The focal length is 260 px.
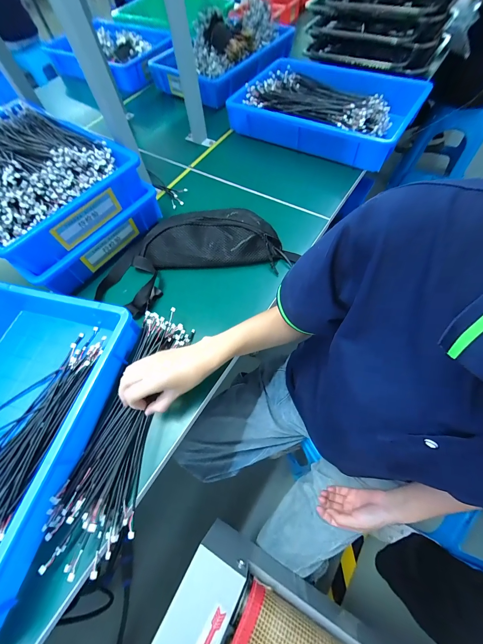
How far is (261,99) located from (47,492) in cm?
89.1

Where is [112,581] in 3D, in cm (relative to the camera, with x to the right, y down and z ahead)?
(-40.5, 81.6, 80.2)

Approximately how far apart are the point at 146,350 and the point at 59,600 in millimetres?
338

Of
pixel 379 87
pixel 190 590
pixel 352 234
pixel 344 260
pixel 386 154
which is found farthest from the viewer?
pixel 379 87

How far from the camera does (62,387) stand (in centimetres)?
39.7

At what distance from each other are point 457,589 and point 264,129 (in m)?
1.12

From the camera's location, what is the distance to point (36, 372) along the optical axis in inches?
17.35

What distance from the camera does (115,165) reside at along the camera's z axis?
1.669 feet

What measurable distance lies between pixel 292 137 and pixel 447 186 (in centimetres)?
55.7

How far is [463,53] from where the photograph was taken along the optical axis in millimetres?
851

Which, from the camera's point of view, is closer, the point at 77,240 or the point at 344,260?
the point at 344,260

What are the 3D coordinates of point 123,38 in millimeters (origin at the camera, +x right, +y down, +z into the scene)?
(-440, -1058, 952)

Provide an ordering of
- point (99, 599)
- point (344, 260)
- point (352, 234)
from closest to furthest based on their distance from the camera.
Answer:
point (352, 234)
point (344, 260)
point (99, 599)

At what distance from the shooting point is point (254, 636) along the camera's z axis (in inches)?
14.50

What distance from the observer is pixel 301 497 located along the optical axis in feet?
1.80

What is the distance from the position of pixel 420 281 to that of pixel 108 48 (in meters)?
1.48

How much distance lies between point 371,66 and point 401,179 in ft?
2.79

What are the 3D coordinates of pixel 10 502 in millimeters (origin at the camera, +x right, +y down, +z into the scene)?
(-307, 239, 339)

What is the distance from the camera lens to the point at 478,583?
0.53 metres

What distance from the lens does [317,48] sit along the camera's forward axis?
0.79 meters

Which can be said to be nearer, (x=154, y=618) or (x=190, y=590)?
(x=190, y=590)

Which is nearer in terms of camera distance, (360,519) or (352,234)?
(352,234)

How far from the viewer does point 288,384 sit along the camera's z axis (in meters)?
0.58
